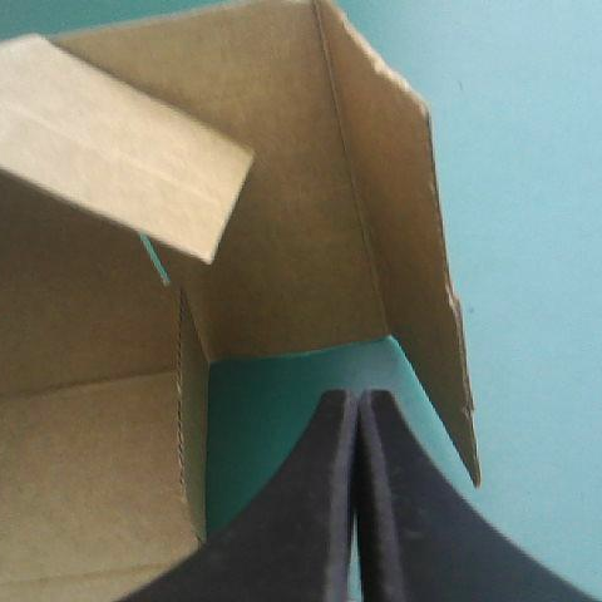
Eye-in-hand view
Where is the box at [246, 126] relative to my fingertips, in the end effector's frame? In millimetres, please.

The gripper should go 45 millimetres to the left, 39 millimetres up and 158 millimetres forward.

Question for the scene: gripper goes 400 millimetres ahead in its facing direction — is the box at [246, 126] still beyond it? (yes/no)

no

